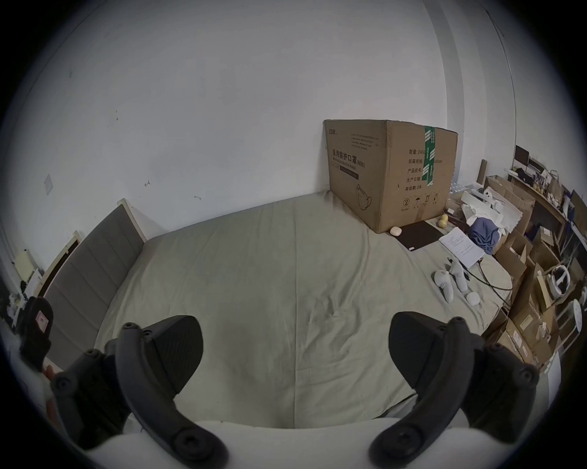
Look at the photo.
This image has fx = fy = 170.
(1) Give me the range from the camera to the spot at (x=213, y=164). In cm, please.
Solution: about 95.7 cm
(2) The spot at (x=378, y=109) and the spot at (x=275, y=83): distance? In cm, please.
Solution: about 74.4 cm
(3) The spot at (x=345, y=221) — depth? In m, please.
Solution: about 0.853 m
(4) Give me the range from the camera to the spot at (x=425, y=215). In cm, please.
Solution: about 75.3 cm
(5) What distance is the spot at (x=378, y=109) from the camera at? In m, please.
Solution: about 0.942 m
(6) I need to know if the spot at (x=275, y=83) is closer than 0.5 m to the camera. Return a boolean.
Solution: false
